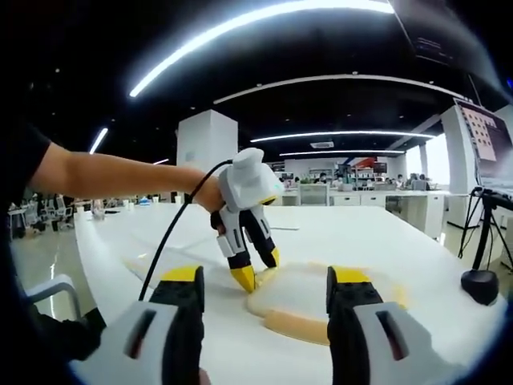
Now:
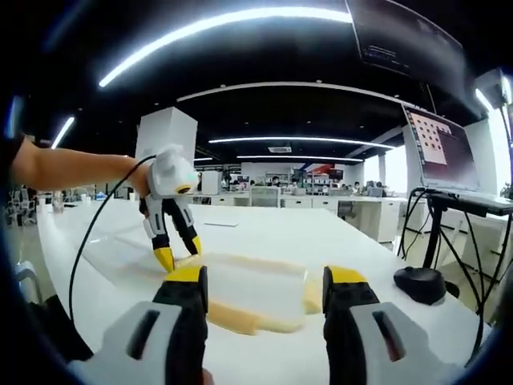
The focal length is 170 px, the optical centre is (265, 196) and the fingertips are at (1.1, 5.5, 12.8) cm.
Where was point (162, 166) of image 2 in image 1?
[243, 175]
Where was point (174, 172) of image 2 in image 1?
[259, 183]
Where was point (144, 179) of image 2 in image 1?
[215, 189]
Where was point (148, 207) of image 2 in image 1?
[224, 222]
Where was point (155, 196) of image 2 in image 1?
[232, 209]
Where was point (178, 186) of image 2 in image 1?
[264, 198]
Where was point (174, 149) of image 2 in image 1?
[257, 156]
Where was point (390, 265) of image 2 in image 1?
[452, 267]
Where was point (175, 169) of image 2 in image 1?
[260, 179]
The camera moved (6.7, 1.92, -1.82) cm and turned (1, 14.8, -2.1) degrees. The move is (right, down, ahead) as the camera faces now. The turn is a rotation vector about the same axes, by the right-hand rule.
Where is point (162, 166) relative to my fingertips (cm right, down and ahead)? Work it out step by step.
Match in image 1: (243, 175)
Lens distortion: too large to triangulate
Estimated depth ~ 20.9 cm
Right of the camera ~ -14.7 cm
Down from the camera ~ -4.3 cm
Offset = (right, down, depth) - fingertips = (-14.7, -4.3, 20.9) - (1.1, 5.5, 12.8) = (-15.8, -9.8, 8.1) cm
Between the fingers? no
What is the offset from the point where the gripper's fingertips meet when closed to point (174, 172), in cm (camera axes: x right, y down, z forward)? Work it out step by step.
Match in image 1: (259, 183)
Lens distortion: too large to triangulate
Estimated depth ~ 21.8 cm
Right of the camera ~ -13.1 cm
Down from the camera ~ -3.4 cm
Offset = (right, down, depth) - fingertips = (-13.1, -3.4, 21.8) - (1.1, 5.5, 12.8) = (-14.2, -8.9, 9.0) cm
Between the fingers? no
